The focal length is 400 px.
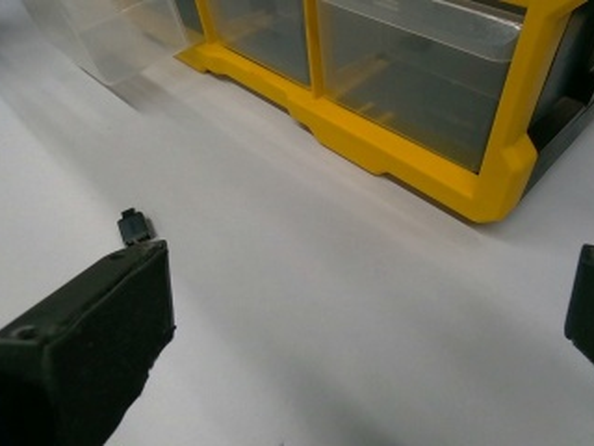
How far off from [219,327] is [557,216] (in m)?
0.183

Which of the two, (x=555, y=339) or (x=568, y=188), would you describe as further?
(x=568, y=188)

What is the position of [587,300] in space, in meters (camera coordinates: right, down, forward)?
(0.060, 0.016, 0.078)

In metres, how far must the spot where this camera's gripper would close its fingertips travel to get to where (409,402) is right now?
0.084

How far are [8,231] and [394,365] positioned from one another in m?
0.231

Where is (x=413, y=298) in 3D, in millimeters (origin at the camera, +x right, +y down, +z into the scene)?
(54, 35, 185)

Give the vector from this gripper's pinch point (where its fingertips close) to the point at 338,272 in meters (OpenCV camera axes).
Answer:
(0.004, 0.018, 0.089)

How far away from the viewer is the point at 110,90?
1.125ft

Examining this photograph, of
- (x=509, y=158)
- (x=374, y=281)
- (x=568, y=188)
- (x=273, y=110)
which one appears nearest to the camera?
(x=509, y=158)

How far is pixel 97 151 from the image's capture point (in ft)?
0.949

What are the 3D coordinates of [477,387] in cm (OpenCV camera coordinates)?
(7.3, 6.6, 15.6)

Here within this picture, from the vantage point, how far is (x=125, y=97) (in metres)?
0.333

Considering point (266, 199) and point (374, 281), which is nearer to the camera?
point (374, 281)

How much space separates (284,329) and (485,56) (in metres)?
0.140

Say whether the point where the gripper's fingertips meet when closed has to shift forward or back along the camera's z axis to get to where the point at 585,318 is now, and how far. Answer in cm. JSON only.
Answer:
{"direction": "back", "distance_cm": 3.2}

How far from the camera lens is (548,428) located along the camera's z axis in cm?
14.3

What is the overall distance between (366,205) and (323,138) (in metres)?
0.058

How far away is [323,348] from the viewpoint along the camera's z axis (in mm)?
176

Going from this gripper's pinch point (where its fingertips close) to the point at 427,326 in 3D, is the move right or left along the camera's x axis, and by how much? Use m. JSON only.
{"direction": "right", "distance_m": 0.041}

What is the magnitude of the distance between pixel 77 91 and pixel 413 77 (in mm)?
287

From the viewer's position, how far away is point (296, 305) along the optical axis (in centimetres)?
19.1

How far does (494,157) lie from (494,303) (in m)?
0.066

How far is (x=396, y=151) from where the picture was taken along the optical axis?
0.217m

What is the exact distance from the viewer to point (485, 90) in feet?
0.534

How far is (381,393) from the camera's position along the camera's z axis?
6.32 inches

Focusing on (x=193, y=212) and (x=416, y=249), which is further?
(x=193, y=212)

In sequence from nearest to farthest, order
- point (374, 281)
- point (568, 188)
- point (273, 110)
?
point (374, 281)
point (568, 188)
point (273, 110)
